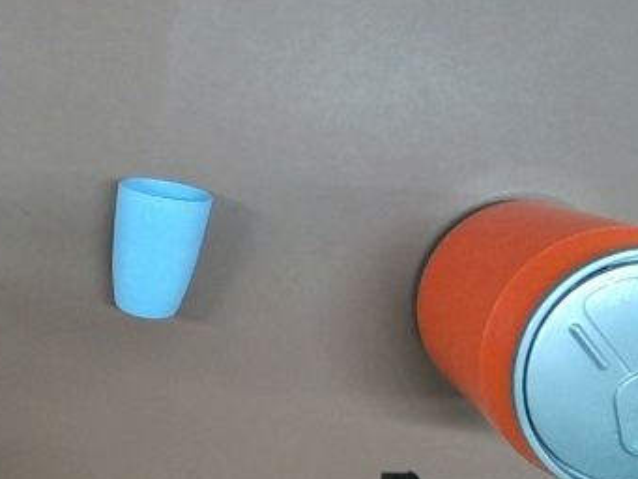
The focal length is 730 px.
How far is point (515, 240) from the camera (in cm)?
51.8
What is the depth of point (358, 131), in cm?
62.8
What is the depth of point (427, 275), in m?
0.62
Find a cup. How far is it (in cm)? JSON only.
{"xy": [163, 214], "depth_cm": 57.6}
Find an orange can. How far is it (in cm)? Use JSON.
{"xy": [612, 348], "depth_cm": 44.3}
